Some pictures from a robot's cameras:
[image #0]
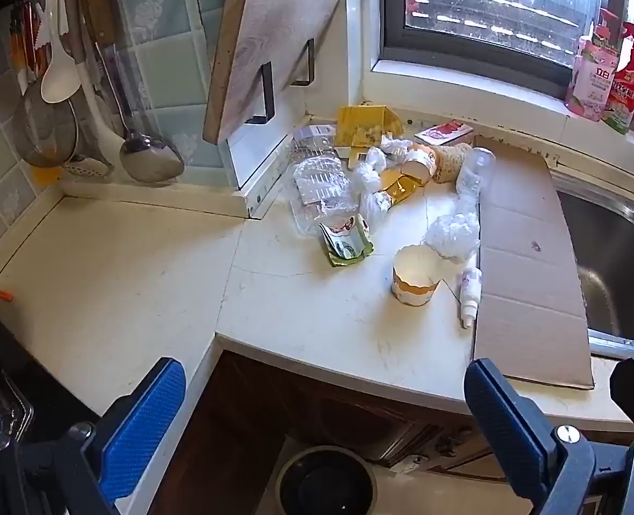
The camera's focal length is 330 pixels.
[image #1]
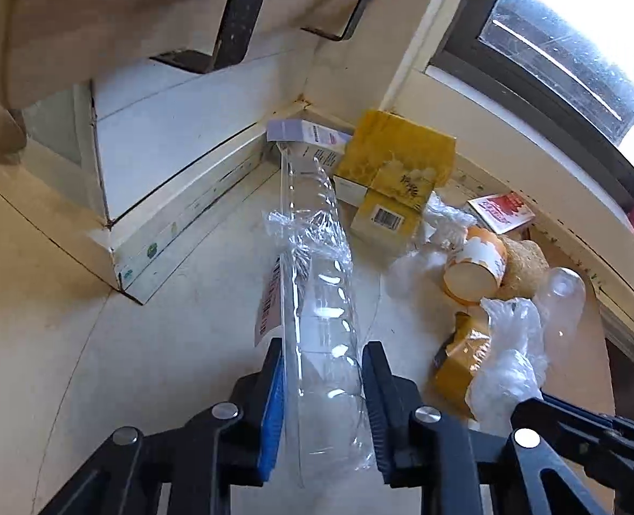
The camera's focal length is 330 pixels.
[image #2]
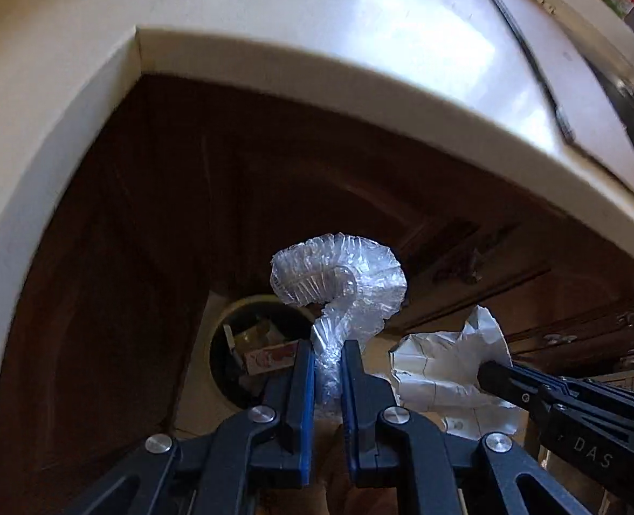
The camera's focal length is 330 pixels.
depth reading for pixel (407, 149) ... 0.207 m
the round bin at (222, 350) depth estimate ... 0.647 m
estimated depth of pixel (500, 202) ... 0.226 m
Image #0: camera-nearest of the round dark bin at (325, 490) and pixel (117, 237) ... Pixel (117, 237)
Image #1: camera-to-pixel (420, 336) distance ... 0.241 m
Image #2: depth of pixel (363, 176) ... 0.250 m
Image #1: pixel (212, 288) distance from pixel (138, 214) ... 0.069 m
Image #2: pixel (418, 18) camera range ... 0.204 m
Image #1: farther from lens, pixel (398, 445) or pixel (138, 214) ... Pixel (138, 214)
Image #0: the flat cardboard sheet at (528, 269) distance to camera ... 0.380 m
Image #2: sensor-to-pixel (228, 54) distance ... 0.161 m
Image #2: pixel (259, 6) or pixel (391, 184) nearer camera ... Pixel (259, 6)
